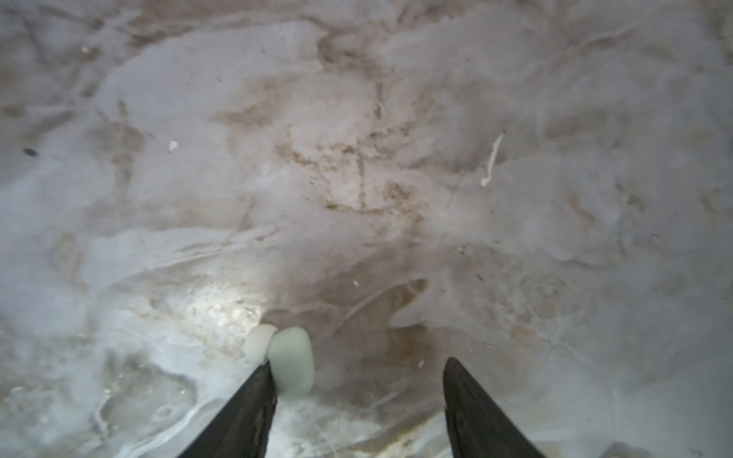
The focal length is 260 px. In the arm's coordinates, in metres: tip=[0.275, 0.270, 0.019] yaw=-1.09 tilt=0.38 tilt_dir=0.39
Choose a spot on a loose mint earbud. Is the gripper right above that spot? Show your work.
Loose mint earbud: pixel (291, 361)
Going straight down, the gripper lands at: (358, 364)
Offset right in the picture ≈ -0.025 m
Offset up in the picture ≈ 0.005 m
Picture right, in the arm's axes = (cos(yaw), sin(yaw)) = (cos(-1.09), sin(-1.09)) = (0.462, -0.887)
Picture up, in the arm's axes = (-sin(yaw), cos(yaw)) = (0.887, 0.462)
Move = offset right · picture right + offset up · picture up = -0.025 · (0.462, -0.887) + 0.005 · (0.887, 0.462) = (-0.007, 0.024) m
Goal = tip + move = (0.275, 0.270) + (-0.007, 0.024) = (0.268, 0.294) m
Distance to move = √((-0.007)² + 0.024²) = 0.025 m
Lined up (within 0.02 m)? 0.025 ≥ 0.02, so no
